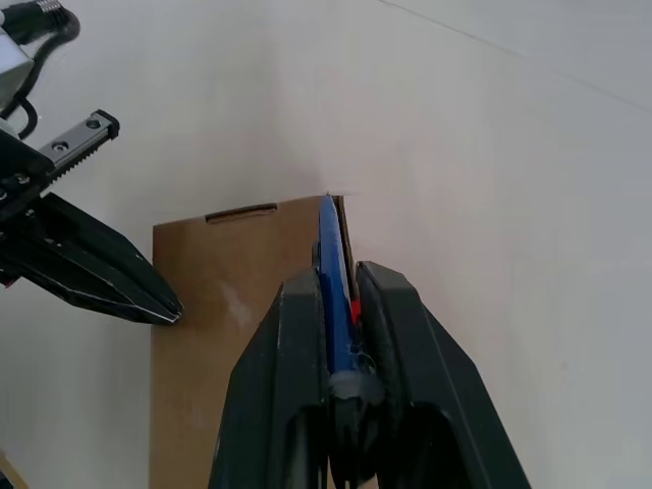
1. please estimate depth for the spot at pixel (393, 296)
7.4 centimetres
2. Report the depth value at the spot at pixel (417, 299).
7.4 centimetres
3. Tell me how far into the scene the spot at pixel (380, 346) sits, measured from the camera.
6.8 centimetres
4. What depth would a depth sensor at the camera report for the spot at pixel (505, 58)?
27.1 centimetres
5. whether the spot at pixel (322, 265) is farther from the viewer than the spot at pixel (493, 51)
no
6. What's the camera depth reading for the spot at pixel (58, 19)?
15.0 centimetres
